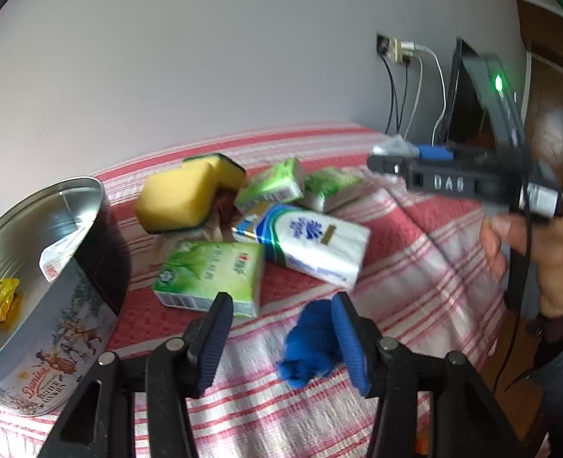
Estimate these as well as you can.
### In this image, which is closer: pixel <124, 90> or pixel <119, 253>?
The nearer to the camera, of pixel <124, 90> and pixel <119, 253>, is pixel <119, 253>.

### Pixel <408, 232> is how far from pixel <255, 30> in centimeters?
Going straight from pixel <255, 30> to pixel <408, 232> covers 46.0 centimeters.

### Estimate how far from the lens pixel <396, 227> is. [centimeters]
The depth of pixel <396, 227> is 22.0 centimeters.

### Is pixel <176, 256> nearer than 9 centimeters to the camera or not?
No

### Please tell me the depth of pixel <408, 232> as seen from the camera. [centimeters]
The distance from the camera to pixel <408, 232> is 21.1 centimeters.

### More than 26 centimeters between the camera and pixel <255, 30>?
Yes

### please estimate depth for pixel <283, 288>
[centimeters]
The camera is separated from pixel <283, 288> by 16.6 centimeters.

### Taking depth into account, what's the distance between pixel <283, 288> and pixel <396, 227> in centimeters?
The vector from pixel <283, 288> to pixel <396, 227> has a length of 13.3 centimeters.

